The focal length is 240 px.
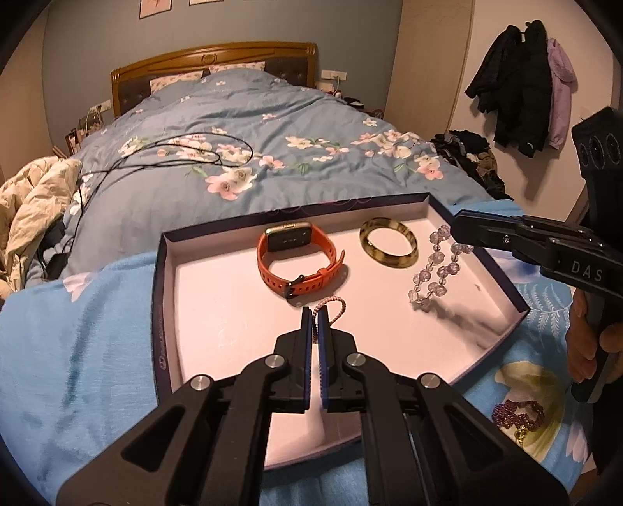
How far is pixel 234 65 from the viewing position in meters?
1.38

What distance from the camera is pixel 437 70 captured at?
1374mm

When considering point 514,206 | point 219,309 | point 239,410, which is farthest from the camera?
point 514,206

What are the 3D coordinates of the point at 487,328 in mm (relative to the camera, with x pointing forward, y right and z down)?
(175, 166, 73)

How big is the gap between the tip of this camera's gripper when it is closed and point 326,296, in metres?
0.06

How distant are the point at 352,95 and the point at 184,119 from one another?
194.6cm

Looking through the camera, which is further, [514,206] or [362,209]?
[514,206]

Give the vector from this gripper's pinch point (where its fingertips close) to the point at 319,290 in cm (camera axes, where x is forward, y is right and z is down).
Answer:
(6.0, 0.5, -0.4)

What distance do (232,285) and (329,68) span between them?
2.35 m

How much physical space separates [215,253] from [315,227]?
0.09m

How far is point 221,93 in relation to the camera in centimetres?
109.3

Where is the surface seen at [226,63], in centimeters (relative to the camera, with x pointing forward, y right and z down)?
(137.7, -68.6, -150.1)

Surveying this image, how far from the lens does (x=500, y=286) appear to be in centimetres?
19.0

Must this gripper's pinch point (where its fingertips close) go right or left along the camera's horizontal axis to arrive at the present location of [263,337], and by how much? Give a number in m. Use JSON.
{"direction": "left", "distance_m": 0.035}

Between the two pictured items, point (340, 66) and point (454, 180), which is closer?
point (454, 180)

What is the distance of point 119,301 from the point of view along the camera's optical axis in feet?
0.52

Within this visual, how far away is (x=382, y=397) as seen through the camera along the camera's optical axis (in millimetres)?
60

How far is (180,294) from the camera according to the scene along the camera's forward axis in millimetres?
172

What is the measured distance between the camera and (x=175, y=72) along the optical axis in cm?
125.1

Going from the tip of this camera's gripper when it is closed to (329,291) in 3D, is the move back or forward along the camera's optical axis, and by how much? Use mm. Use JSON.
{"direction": "forward", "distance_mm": 61}

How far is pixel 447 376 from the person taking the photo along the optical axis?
0.14 metres

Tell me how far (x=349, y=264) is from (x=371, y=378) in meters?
0.15

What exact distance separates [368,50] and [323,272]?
2.52 meters

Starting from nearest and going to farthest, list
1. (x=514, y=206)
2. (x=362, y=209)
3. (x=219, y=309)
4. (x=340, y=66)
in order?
(x=219, y=309) < (x=362, y=209) < (x=514, y=206) < (x=340, y=66)

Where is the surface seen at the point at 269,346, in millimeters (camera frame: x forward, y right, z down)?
(154, -30, 65)

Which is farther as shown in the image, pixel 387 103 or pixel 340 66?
pixel 387 103

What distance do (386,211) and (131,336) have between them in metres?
0.28
